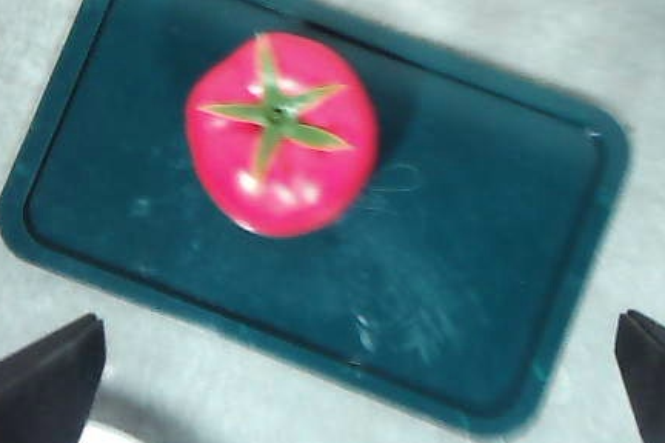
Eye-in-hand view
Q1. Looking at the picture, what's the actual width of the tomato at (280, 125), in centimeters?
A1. 7.4 centimeters

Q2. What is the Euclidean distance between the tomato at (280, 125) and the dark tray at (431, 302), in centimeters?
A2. 11.5 centimeters

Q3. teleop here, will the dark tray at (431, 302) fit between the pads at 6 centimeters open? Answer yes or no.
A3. no

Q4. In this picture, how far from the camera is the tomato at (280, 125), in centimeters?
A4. 26.1 centimeters

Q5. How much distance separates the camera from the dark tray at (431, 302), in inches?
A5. 12.5 inches

